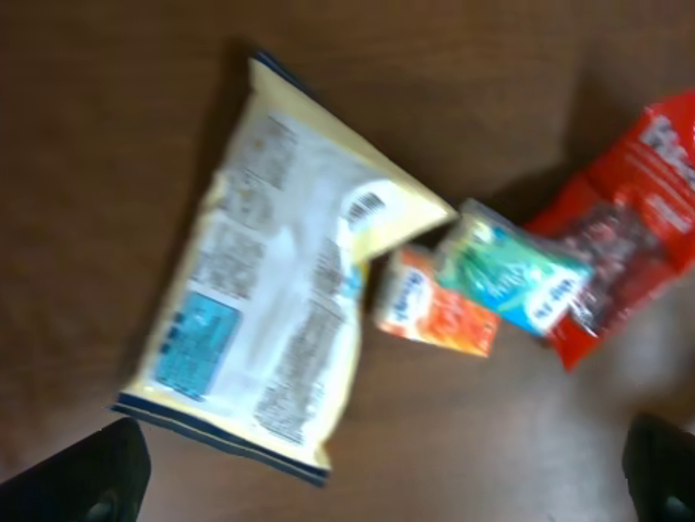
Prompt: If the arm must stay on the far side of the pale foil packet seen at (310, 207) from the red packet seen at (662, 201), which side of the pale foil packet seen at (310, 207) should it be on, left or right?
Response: left

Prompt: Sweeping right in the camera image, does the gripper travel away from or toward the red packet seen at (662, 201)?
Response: toward

